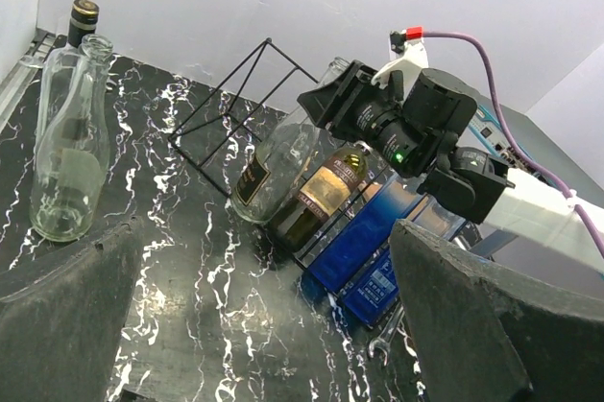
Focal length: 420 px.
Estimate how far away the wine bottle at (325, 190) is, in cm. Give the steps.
True size ~ 21.7 cm
Edge pixels: (277, 243), (361, 152)
Apparent size = sqrt((361 - 277)**2 + (243 - 152)**2) = 124 px
Depth = focal length * true size / apparent size = 420 * 21.7 / 124 = 73.5 cm
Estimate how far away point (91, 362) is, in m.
0.11
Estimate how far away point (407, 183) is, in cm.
65.8
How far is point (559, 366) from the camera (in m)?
0.06
